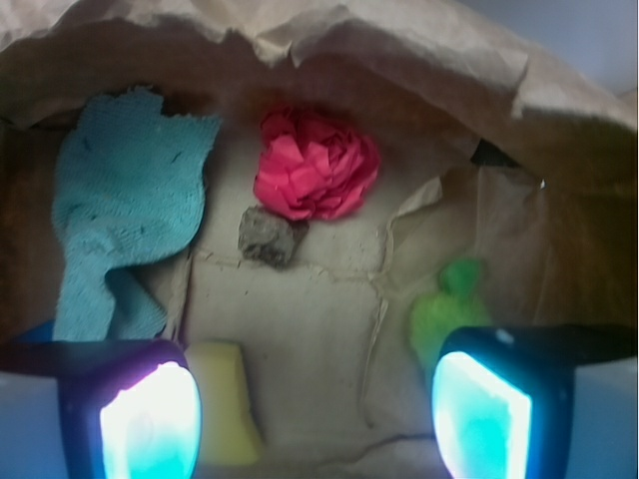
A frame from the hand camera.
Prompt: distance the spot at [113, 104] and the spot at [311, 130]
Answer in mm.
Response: 101

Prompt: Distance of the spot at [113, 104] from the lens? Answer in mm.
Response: 160

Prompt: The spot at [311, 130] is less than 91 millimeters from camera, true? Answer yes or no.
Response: no

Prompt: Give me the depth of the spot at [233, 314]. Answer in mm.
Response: 182

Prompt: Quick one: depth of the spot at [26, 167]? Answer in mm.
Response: 175

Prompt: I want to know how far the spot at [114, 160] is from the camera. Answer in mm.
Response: 165

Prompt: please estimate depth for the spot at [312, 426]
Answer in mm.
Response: 180

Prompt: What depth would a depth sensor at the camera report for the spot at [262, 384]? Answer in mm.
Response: 180

